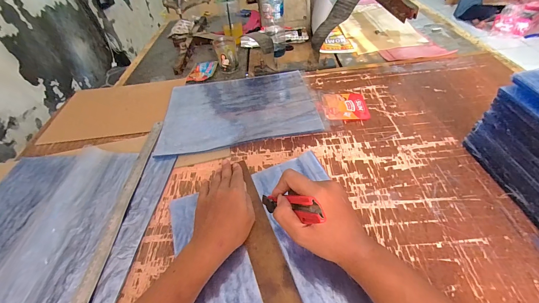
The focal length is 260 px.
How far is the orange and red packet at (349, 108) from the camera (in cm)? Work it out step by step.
Edge pixels: (322, 107), (367, 107)
Actual size ≈ 10.4 cm
Apparent size = 367 - 322 = 45 px
Distance = focal length × actual size / apparent size = 260 × 10.4 / 45 = 60.1 cm
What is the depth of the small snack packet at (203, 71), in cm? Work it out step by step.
Edge pixels: (186, 81), (217, 61)
Actual size ≈ 11.8 cm
Apparent size = √((217 - 186)² + (81 - 61)²) = 37 px
Distance = focal length × actual size / apparent size = 260 × 11.8 / 37 = 82.9 cm
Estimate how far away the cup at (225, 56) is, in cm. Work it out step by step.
Edge pixels: (221, 36), (233, 71)
Actual size ≈ 11.3 cm
Apparent size = √((233 - 221)² + (71 - 36)²) = 37 px
Distance = focal length × actual size / apparent size = 260 × 11.3 / 37 = 79.4 cm
